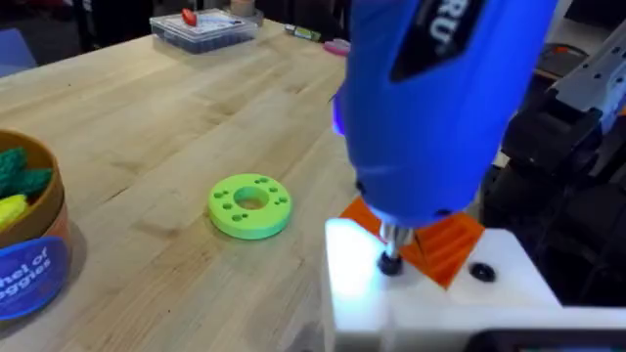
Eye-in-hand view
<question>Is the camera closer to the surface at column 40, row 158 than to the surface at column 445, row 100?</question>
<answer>No</answer>
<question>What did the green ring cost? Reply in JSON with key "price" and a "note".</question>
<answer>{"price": null, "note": "The price can't be told from the photo."}</answer>
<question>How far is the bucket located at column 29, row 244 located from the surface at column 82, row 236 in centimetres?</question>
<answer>My estimate is 10.7cm.</answer>
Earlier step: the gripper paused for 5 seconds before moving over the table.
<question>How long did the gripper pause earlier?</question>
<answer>It paused for 5 seconds.</answer>
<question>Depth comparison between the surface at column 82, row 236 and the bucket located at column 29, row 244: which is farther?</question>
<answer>Farther: the surface at column 82, row 236</answer>
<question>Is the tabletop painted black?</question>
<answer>No, the tabletop is a light wood color.</answer>
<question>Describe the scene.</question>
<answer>A light wooden table holds a green ring with small holes, a brown container with green and yellow items inside, and a clear box toward the back. A blue device with white lettering fills much of the upper right, above a white and orange part. The area beyond the table is dark and cluttered.</answer>
